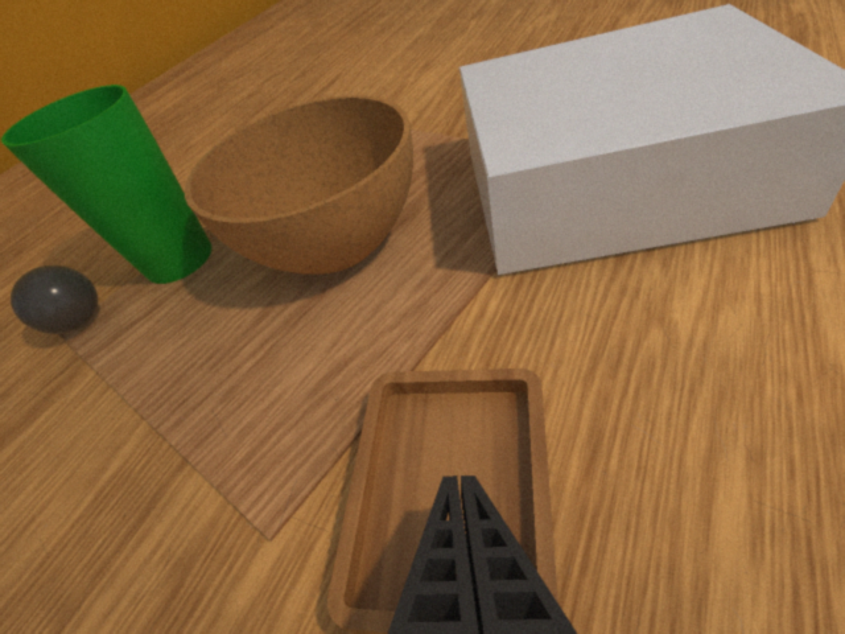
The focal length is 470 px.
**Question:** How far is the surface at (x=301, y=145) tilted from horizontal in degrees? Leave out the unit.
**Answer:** 72

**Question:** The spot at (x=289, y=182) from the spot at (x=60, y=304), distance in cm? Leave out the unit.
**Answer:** 15.5

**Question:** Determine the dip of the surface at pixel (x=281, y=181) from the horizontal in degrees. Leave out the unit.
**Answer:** 60

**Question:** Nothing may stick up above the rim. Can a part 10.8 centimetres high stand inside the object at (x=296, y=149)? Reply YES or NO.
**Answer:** NO

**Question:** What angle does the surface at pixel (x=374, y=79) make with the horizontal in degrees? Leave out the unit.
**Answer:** 0

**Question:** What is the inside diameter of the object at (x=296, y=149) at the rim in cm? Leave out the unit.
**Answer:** 12.2

